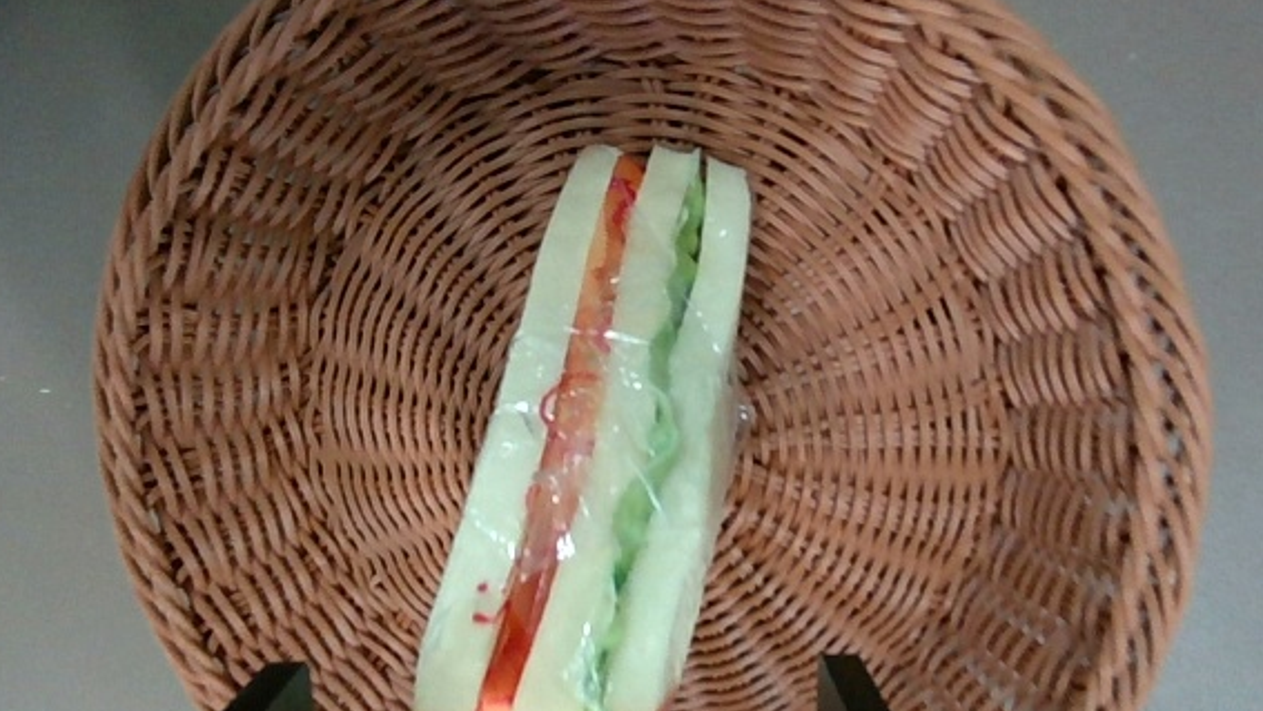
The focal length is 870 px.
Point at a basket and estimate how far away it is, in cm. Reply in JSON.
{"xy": [974, 395], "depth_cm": 24.4}
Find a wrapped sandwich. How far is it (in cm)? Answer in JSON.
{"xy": [606, 482], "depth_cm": 17.5}
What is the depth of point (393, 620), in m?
0.291
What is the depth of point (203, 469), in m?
0.260
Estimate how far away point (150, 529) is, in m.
0.249
